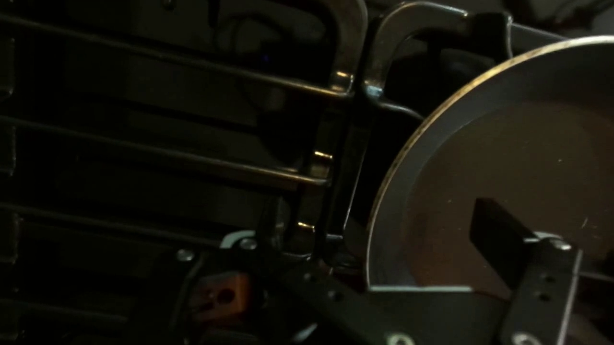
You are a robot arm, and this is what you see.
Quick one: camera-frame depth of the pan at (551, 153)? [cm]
19.8 cm

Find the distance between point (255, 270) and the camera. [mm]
102 mm

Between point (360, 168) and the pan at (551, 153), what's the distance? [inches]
4.2 in

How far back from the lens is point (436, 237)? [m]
0.210 m

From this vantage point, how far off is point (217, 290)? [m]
0.113 m

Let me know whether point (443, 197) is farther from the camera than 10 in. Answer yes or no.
No

